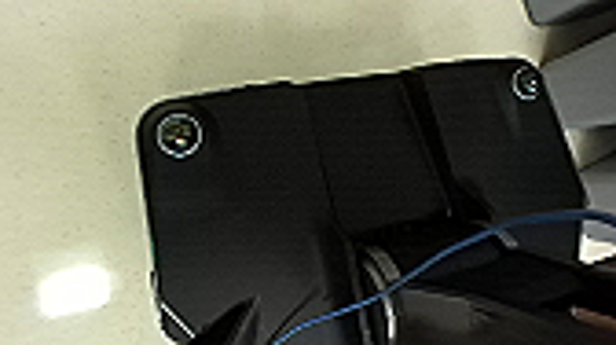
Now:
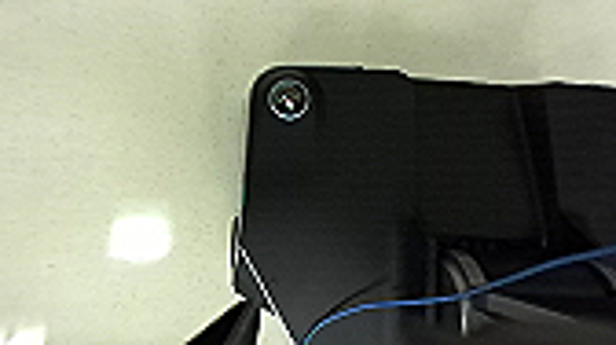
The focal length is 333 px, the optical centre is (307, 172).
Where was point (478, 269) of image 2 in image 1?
[392, 264]
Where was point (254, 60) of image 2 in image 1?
[145, 88]
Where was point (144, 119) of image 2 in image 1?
[31, 177]
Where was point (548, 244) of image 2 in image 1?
[452, 213]
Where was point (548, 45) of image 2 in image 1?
[425, 22]
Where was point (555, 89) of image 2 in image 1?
[430, 72]
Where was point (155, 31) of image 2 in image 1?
[19, 77]
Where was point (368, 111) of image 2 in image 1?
[264, 130]
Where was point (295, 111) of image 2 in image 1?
[187, 147]
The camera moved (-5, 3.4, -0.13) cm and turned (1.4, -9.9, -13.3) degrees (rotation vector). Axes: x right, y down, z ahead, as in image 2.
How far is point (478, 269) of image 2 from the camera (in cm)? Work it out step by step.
Match in image 1: (392, 264)
Lens distortion: small
With the camera's turn undone = (392, 264) rotated by (-1.4, 9.9, 13.3) degrees = (430, 303)
Parallax in x = 430 - 478 = -48 px
Pixels from centre = 430 - 307 = 123 px
Depth = (focal length × move right - pixels from centre × move ahead) / parallax = (333 × (-5) - 123 × (-0.13)) / (-48) = (-1665 - (-15.99)) / (-48) = -1649.01 / (-48) = 34.4 cm
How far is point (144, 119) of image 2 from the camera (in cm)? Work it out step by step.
Match in image 1: (31, 177)
Lens distortion: small
With the camera's turn undone = (31, 177) rotated by (-1.4, 9.9, 13.3) degrees = (121, 134)
Parallax in x = 121 - 144 = -23 px
Pixels from centre = 121 - 307 = -186 px
Depth = (focal length × move right - pixels from centre × move ahead) / parallax = (333 × (-5) - (-186) × (-0.13)) / (-23) = (-1665 - 24.18) / (-23) = -1689.18 / (-23) = 73.4 cm
